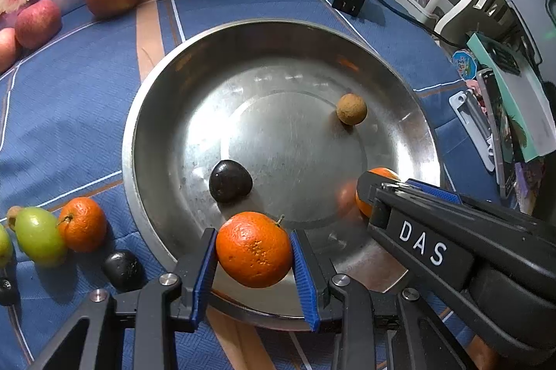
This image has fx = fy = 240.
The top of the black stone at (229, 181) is 1.8 cm above the table.
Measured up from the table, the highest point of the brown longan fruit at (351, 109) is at 2.1 cm.
